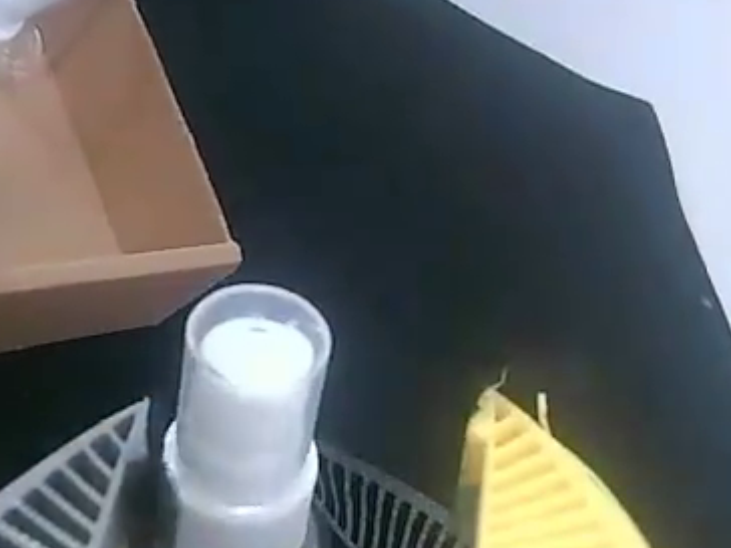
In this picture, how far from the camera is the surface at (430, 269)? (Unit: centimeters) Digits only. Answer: 45
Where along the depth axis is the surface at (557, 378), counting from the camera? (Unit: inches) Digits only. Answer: 19
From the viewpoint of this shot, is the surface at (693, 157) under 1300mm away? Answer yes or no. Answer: Yes.
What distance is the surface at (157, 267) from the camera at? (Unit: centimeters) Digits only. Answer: 27
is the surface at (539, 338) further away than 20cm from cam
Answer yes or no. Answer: Yes.
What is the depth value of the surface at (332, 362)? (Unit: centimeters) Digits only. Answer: 37
